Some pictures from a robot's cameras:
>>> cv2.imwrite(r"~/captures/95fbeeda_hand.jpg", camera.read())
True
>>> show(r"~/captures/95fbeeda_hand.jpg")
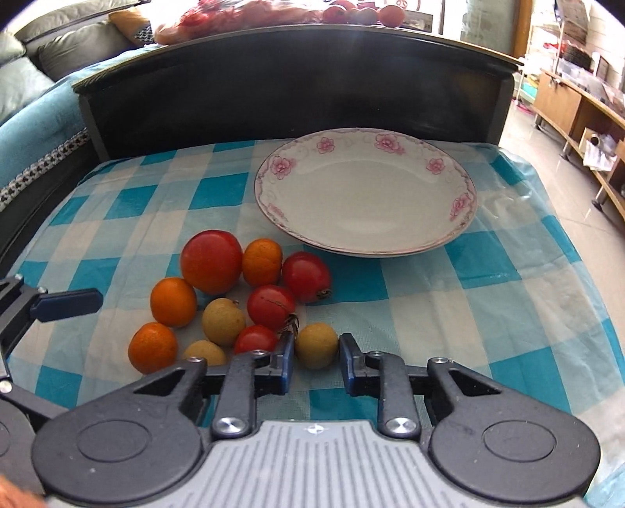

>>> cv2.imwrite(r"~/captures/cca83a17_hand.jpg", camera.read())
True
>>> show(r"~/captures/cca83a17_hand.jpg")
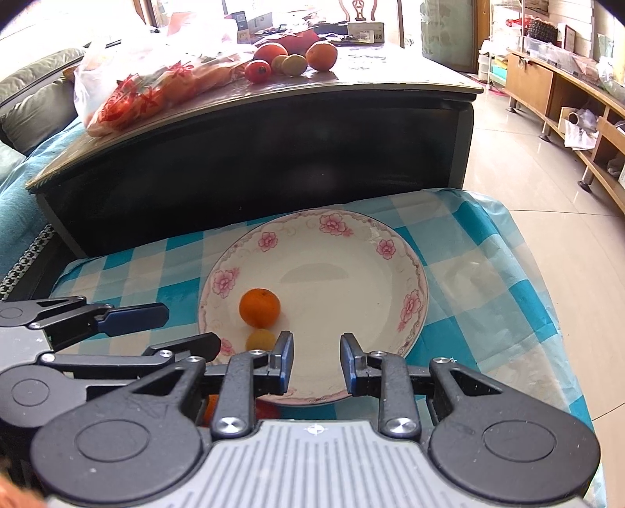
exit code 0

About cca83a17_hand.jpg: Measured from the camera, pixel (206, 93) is 28.1 cm away.
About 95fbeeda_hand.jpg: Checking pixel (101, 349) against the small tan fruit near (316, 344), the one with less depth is the small tan fruit near (316, 344).
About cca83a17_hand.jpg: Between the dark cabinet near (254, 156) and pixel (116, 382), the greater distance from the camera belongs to the dark cabinet near (254, 156).
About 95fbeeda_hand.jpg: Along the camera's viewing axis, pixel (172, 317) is 16.7 cm out.
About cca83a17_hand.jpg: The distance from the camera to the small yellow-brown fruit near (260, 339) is 21.1 cm.
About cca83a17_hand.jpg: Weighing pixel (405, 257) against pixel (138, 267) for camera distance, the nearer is pixel (405, 257).
